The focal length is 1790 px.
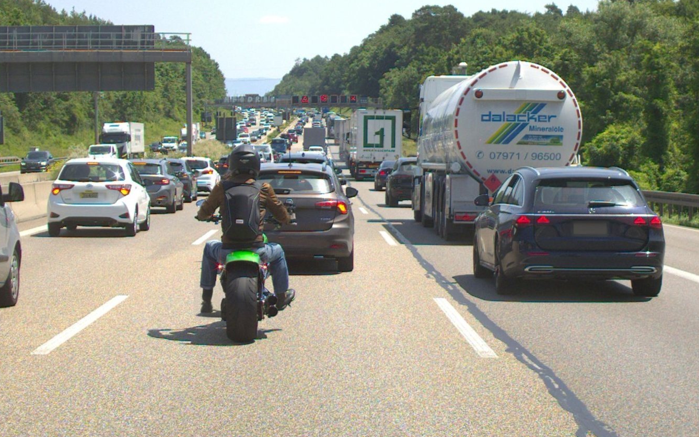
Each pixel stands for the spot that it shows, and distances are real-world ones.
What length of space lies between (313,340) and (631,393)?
3.98 m

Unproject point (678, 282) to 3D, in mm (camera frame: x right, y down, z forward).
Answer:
(4197, 813, 22863)

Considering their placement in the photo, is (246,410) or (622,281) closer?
(246,410)

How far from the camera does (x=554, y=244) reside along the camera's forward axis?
63.8 ft

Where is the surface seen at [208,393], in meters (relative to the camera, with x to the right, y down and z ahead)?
(-0.91, 1.13, 11.66)

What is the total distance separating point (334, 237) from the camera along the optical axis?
77.3 feet

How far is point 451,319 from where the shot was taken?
57.1 ft

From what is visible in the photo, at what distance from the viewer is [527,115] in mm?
32522

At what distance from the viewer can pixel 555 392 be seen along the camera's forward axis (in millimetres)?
11860

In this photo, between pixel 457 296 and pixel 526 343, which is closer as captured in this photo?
pixel 526 343

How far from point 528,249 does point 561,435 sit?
31.3 ft

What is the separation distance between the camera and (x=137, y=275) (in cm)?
2304

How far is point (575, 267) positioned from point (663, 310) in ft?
3.86

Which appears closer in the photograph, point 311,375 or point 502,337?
point 311,375

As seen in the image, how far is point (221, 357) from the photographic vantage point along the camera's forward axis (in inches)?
547

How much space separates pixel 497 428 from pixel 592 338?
550 cm

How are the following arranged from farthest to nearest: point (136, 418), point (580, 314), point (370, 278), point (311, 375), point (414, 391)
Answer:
point (370, 278) > point (580, 314) > point (311, 375) > point (414, 391) > point (136, 418)

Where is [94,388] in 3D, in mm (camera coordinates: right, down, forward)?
(-1694, 1120, 11920)

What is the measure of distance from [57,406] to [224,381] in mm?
1645

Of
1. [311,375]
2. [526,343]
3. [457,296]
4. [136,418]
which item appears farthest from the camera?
[457,296]

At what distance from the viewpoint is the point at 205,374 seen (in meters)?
12.8

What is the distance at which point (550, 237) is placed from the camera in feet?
63.9

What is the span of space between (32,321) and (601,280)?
6394 mm
